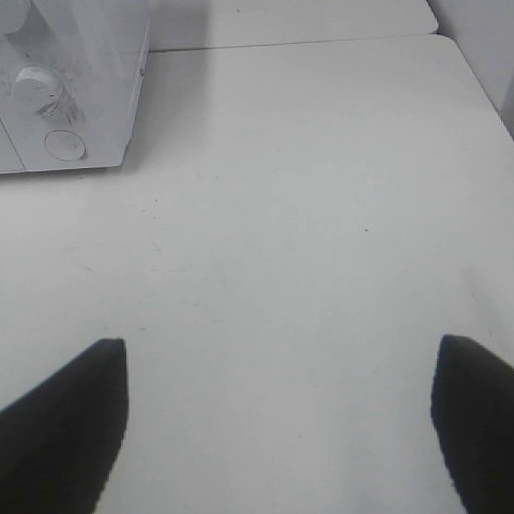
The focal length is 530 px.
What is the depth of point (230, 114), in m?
0.601
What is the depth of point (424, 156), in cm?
54.1
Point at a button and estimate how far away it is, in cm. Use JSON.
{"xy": [64, 145], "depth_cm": 49.9}
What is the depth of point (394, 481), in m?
0.336
